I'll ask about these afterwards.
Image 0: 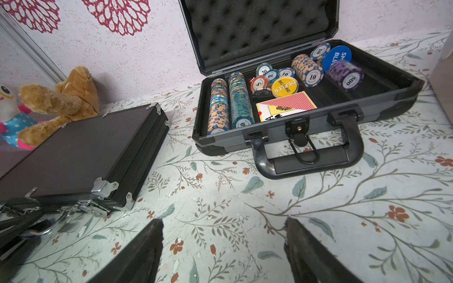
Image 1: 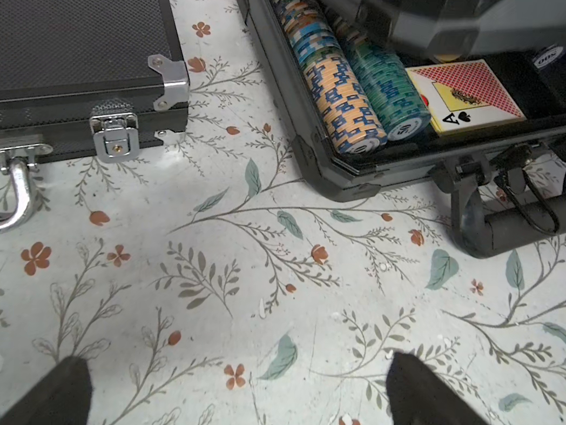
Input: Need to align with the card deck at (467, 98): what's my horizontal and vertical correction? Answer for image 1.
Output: 0.172 metres right, 0.006 metres up.
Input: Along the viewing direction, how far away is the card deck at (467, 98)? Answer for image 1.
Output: 0.283 metres.
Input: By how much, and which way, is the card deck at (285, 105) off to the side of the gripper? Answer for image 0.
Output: 0.106 metres right.
